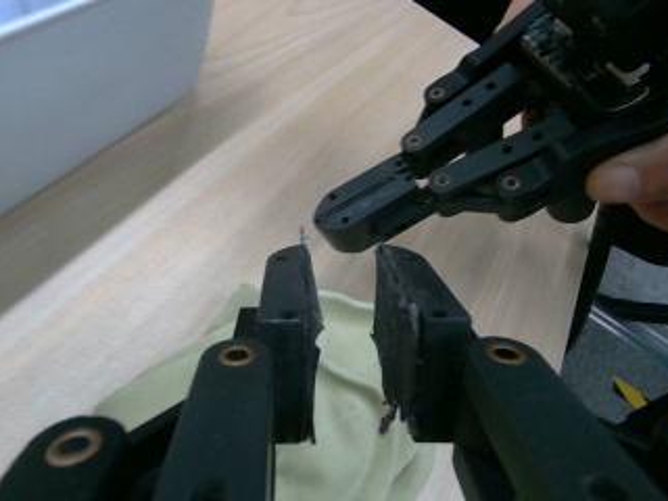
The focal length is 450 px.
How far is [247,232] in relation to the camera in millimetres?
211

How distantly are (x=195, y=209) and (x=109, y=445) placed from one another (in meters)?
0.162

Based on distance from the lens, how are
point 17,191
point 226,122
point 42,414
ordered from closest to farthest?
point 42,414 < point 17,191 < point 226,122

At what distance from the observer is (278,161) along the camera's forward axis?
243 mm

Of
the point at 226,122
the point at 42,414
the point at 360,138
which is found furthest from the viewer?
the point at 360,138

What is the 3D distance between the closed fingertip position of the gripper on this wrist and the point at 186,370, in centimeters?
8.4

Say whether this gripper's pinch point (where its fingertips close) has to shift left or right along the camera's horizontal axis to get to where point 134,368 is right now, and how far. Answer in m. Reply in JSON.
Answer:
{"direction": "left", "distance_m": 0.075}

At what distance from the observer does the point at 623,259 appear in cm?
156.5

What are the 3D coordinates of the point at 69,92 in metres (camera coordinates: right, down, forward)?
(-0.095, -0.057, 0.157)

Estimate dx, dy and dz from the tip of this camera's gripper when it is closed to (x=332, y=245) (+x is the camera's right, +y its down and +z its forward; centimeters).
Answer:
(-0.3, -1.0, 6.3)

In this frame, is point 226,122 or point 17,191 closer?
point 17,191

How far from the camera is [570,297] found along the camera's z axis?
26.7 cm

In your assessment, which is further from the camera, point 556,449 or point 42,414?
point 42,414

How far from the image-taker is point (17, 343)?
15.0 cm

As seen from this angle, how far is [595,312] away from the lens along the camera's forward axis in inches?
53.38

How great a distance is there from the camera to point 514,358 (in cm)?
6.9

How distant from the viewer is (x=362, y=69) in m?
0.321

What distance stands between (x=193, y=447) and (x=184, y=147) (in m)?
0.198

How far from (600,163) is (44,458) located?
0.170 m

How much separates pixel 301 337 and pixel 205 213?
0.485ft

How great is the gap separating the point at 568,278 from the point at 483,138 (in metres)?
0.135

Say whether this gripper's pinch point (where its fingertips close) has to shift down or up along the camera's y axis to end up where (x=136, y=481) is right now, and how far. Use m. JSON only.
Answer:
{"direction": "down", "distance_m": 0.024}

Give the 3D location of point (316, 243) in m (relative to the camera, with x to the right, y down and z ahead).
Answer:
(-0.009, -0.004, 0.221)

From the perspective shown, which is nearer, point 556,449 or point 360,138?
point 556,449

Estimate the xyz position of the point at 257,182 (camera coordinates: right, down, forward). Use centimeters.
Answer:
(-3.9, -3.4, 22.9)

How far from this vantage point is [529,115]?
0.591 ft

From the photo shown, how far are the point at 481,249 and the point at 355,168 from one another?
0.278ft
